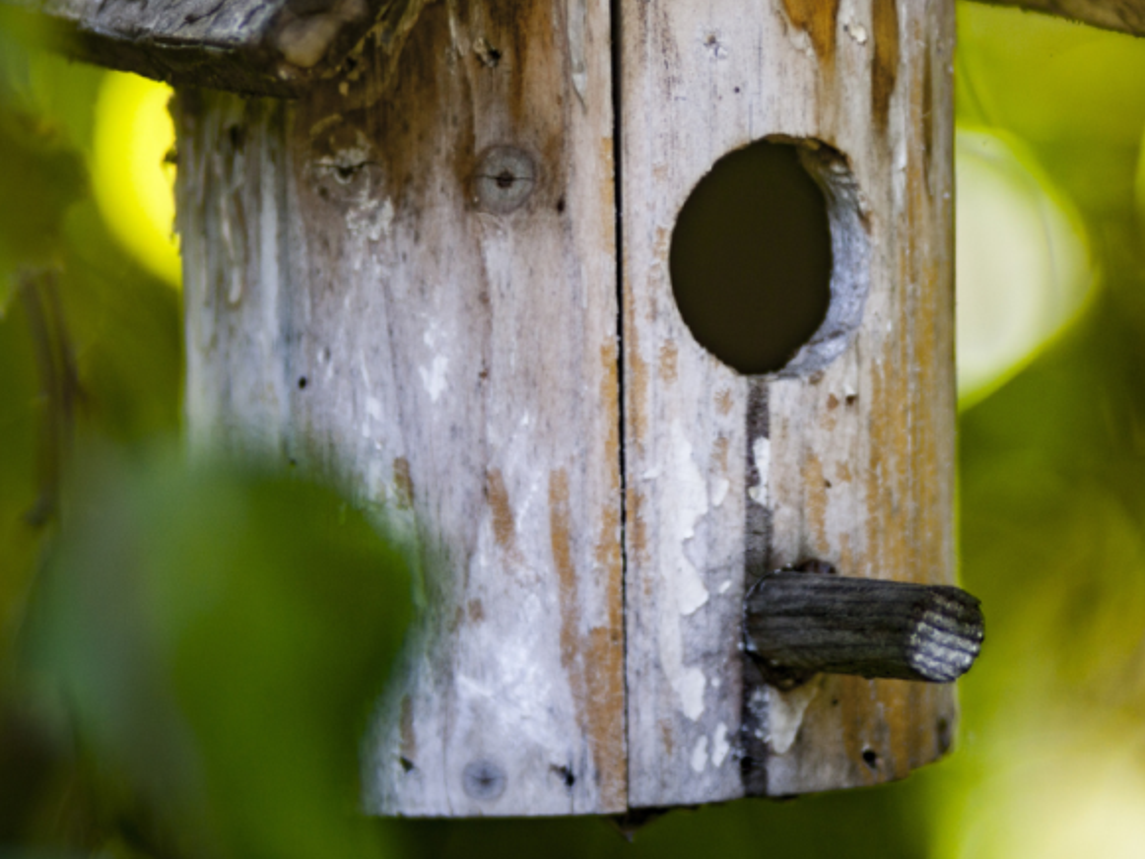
### The perch dowel at pixel (860, 627) is how far from the camera? Answer in inches.
13.6

### Is it more than 20 inches from the camera to the wooden birdhouse at pixel (621, 69)?
No.

### Checking: how far is the spot at (594, 345) from my camera right now? Answer in inches.
14.2

### distance camera the spot at (720, 123)
Answer in inches.
14.5

### If I'm looking through this camera, how far away is the spot at (820, 501)? Answer in inches.
14.9

